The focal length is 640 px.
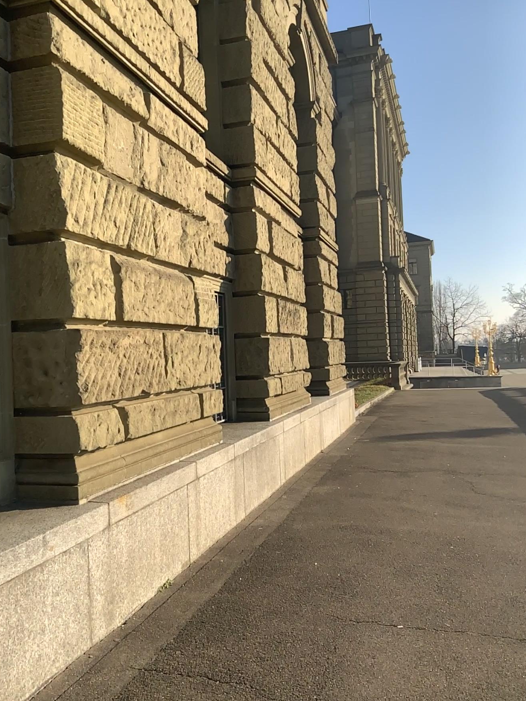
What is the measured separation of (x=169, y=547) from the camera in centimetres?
423

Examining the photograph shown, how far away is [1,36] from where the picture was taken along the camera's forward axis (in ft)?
11.8

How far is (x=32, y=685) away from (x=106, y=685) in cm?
33

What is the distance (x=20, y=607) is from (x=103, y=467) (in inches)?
44.9

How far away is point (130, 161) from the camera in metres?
4.47

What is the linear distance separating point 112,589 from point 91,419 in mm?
968

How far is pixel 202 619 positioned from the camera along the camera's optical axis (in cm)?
368

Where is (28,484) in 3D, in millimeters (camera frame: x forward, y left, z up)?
(3674, 1351, -775)

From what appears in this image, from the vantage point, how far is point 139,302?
4.33 meters

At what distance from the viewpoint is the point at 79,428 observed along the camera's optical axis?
3.67 meters

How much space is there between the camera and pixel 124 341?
4122mm

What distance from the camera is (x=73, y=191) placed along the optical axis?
12.3ft

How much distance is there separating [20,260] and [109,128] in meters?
1.23

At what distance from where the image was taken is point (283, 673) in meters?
3.10

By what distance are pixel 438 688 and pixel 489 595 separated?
46.4 inches

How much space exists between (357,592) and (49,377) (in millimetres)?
2314

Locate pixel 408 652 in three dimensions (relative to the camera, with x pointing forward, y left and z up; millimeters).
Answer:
(3292, -743, -1538)

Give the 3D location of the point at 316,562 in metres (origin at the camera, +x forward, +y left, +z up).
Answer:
(4.58, -0.38, -1.51)
